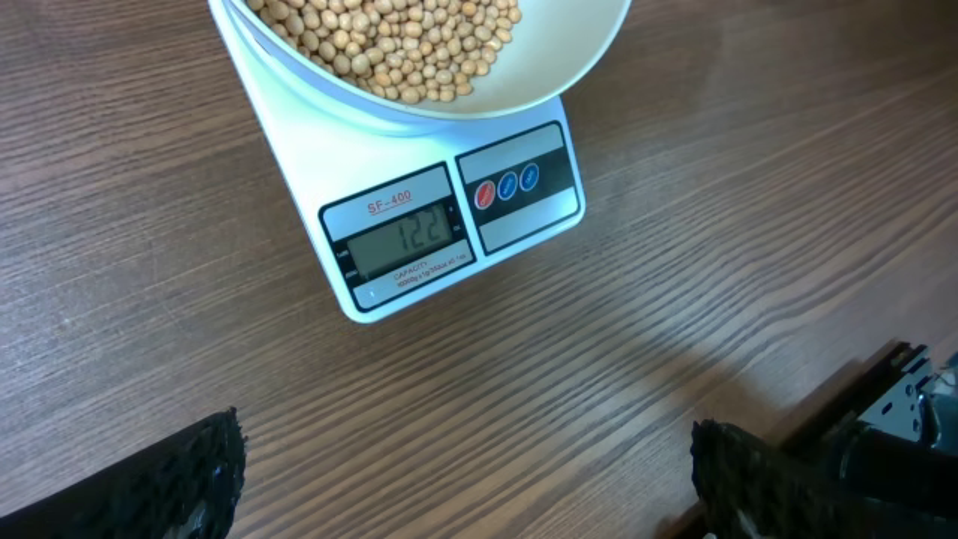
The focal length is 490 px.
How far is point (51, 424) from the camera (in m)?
0.203
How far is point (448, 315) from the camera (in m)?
0.274
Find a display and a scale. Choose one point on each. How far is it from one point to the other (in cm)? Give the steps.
Display: pixel (404, 240), depth ≈ 24.3 cm
Scale: pixel (424, 204), depth ≈ 24.3 cm
Gap across the image ≈ 2.0 cm
Depth gap = 24.3 - 24.3 = 0.0 cm
Straight-line distance = sqrt(gap across the image^2 + depth gap^2) = sqrt(2.0^2 + 0.0^2) = 2.0 cm
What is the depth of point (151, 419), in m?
0.218
